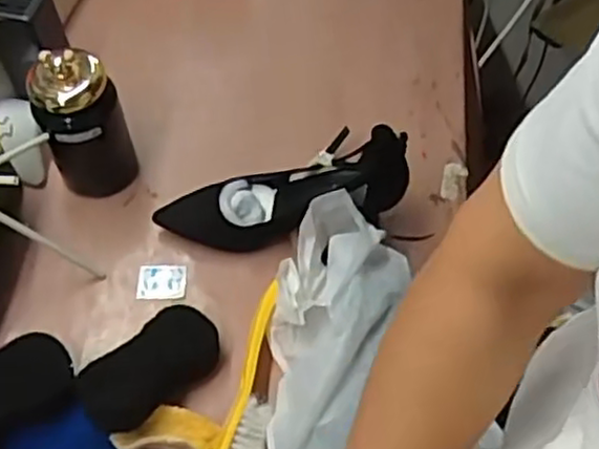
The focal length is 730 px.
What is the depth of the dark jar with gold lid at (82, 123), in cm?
69.1
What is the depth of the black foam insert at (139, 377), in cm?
62.6
